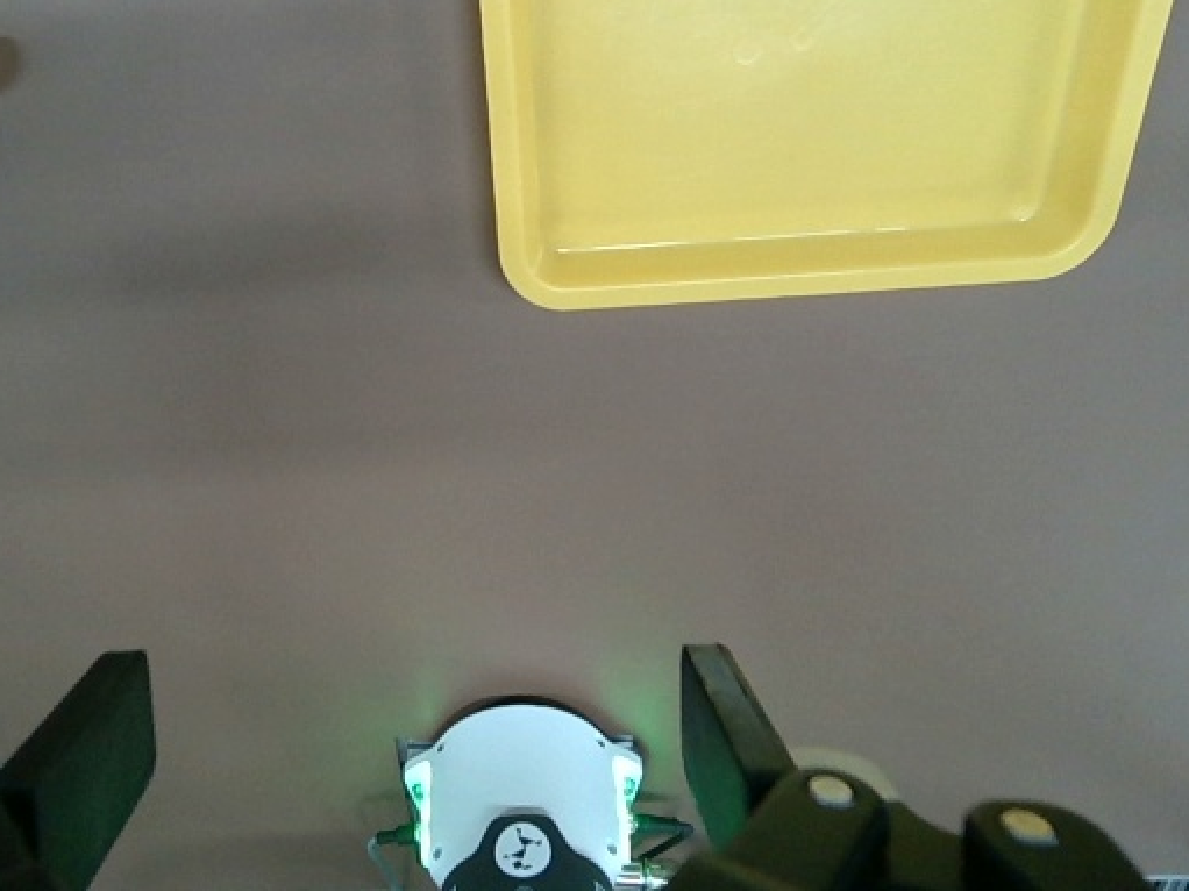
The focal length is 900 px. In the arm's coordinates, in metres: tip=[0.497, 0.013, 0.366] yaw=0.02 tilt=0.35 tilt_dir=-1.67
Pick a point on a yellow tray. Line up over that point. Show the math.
Yellow tray: pixel (822, 29)
Going straight down, the gripper lands at: (478, 147)
Offset right in the picture ≈ 0.178 m
Offset up in the picture ≈ 0.061 m
Picture right, in the arm's axes = (cos(yaw), sin(yaw)) = (cos(0.02), sin(0.02)) = (1.000, 0.020)
Picture up, in the arm's axes = (-sin(yaw), cos(yaw)) = (-0.020, 1.000)
Move = offset right × picture right + offset up × picture up = 0.178 × (1.000, 0.020) + 0.061 × (-0.020, 1.000) = (0.177, 0.065) m
New position = tip + move = (0.497, 0.013) + (0.177, 0.065) = (0.674, 0.078) m
Length of the move = √(0.177² + 0.065²) = 0.189 m
Lined up before the move (within 0.02 m)? 0.189 ≥ 0.02, so no
